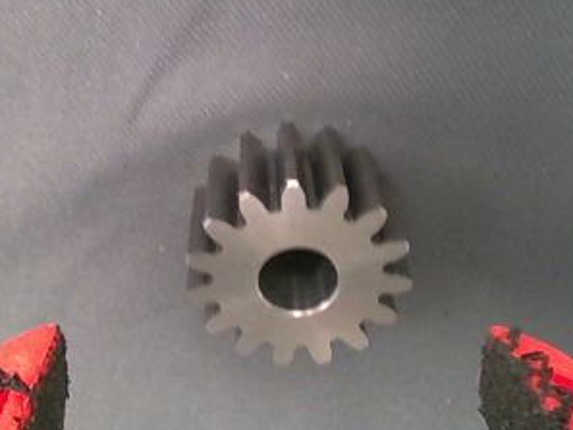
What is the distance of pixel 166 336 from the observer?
0.590ft

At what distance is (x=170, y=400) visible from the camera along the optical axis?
0.631 ft

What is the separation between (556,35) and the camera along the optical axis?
14.3cm

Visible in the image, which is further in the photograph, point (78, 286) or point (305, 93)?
point (78, 286)

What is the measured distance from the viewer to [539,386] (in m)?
0.085

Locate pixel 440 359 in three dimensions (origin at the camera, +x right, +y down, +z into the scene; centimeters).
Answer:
(3.7, 3.5, 18.8)

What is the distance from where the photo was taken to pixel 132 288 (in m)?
0.171

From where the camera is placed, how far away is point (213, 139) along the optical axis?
152mm

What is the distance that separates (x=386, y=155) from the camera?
15.6cm

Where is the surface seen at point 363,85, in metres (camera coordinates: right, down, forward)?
(0.015, -0.026, 0.147)

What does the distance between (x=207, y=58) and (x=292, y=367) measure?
83 millimetres

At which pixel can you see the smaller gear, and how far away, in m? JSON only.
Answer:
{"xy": [298, 272], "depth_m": 0.150}

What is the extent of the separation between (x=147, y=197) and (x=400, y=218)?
2.16 inches

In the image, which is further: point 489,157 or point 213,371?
point 213,371

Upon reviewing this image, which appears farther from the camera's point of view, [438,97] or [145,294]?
[145,294]

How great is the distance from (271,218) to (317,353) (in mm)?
33

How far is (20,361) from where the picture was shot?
8.2 cm

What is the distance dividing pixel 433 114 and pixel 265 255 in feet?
0.147
